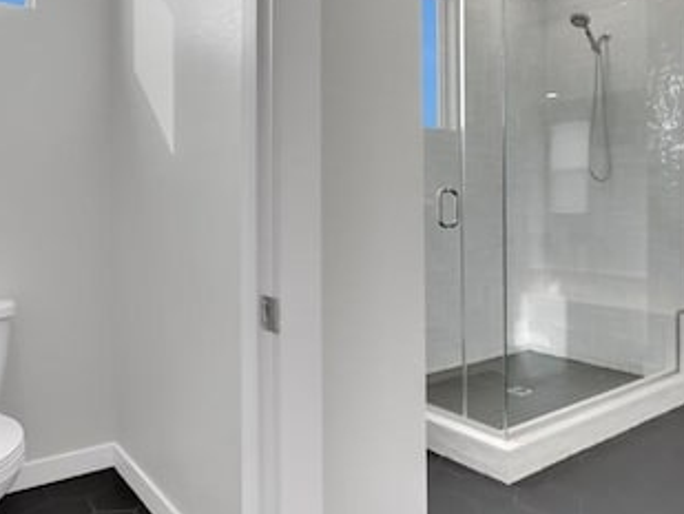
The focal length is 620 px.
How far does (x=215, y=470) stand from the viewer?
1785 millimetres

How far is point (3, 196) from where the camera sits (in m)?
2.27

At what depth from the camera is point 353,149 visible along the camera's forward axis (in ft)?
3.69

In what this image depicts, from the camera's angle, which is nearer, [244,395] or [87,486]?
[244,395]

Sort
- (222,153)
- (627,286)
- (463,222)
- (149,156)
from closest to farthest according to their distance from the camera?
(222,153) → (149,156) → (463,222) → (627,286)

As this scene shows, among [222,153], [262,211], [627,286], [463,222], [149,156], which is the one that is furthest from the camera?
[627,286]

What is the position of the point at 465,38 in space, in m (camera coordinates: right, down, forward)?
(0.59, -1.04, 2.85)

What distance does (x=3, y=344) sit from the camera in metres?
2.17

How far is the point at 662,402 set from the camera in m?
3.17

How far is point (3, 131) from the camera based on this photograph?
88.5 inches

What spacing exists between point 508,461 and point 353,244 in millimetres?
1647

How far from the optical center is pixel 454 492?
237 centimetres

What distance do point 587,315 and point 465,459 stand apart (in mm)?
1388

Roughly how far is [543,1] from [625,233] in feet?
4.52

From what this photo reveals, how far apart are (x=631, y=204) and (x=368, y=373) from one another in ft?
9.42

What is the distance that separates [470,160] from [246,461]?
209 cm

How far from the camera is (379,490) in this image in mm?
1219

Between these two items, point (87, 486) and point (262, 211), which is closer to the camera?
point (262, 211)

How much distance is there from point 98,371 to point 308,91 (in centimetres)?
189

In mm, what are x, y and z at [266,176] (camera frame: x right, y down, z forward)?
(-127, -140, 1042)

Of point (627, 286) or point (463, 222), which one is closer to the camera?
point (463, 222)

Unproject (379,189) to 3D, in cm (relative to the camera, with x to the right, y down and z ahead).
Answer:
(7, -13, 117)

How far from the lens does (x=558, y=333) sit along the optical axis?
3485mm
